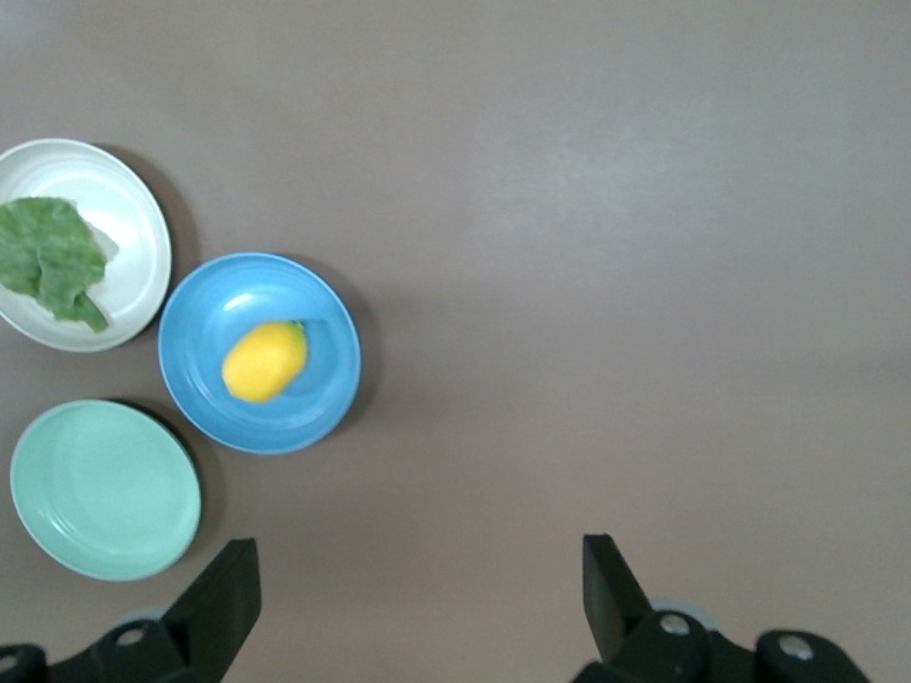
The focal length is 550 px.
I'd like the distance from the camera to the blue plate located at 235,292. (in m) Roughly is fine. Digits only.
0.54
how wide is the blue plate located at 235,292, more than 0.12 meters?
Yes.
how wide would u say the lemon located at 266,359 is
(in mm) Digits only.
58
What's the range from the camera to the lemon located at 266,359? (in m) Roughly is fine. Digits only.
0.50
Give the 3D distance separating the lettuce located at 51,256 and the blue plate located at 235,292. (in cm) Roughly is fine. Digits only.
17
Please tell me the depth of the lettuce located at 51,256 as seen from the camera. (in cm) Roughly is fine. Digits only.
52
